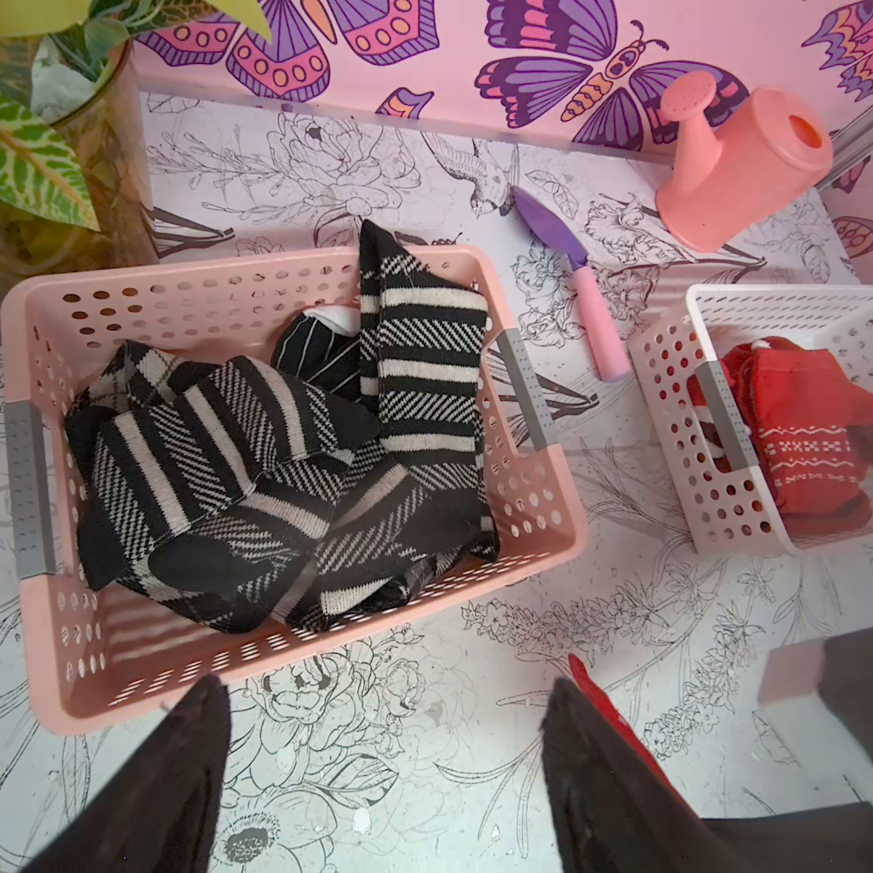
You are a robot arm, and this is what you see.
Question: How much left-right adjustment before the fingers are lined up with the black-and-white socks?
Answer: 0.083 meters left

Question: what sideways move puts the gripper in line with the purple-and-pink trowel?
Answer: 0.180 meters right

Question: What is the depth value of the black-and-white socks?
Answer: approximately 0.279 meters

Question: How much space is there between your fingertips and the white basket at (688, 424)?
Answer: approximately 0.411 meters

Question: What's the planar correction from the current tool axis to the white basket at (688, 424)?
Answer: 0.254 meters right, 0.096 meters down

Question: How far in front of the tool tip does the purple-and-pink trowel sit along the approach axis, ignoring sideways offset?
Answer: approximately 0.393 meters

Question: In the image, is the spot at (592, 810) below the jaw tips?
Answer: yes

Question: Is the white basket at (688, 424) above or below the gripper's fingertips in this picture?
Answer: above

